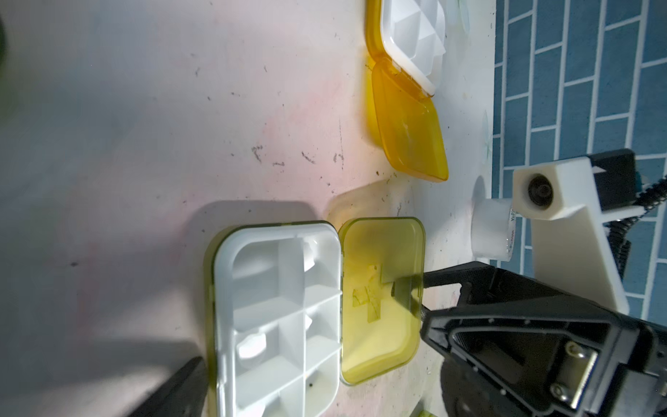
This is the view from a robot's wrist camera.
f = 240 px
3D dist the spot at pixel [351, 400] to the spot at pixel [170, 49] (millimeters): 209
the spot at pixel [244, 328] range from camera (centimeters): 9
